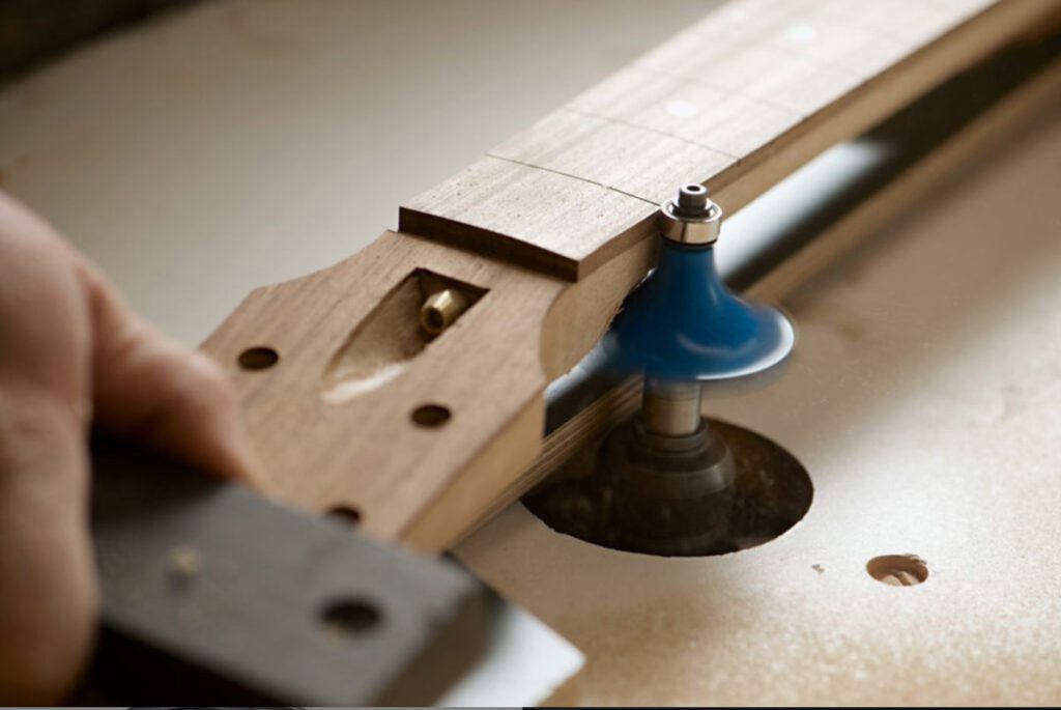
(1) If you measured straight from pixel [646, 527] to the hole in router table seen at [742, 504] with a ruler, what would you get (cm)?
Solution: 2.2 cm
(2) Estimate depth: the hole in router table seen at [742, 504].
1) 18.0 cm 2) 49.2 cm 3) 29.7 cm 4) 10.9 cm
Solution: 2
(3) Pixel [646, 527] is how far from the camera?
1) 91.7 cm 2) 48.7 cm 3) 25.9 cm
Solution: 2
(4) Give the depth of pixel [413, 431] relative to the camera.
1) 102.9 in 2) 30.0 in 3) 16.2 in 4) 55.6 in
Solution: 3
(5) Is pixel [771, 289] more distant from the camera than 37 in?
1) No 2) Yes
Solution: 1
